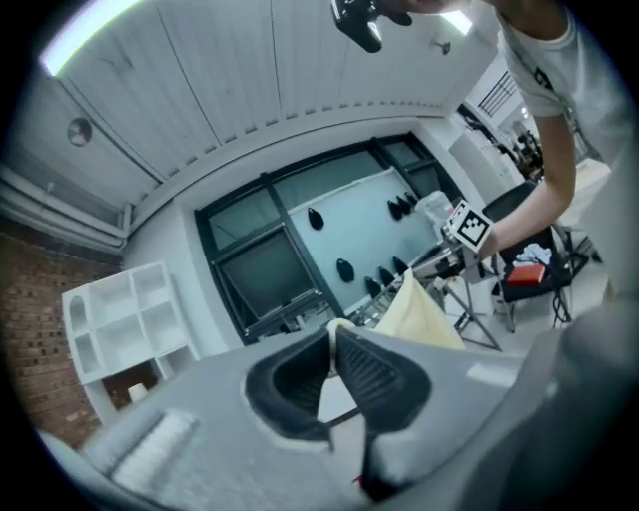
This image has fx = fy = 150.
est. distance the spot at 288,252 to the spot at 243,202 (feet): 3
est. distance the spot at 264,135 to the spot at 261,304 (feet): 6
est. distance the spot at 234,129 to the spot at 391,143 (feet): 7
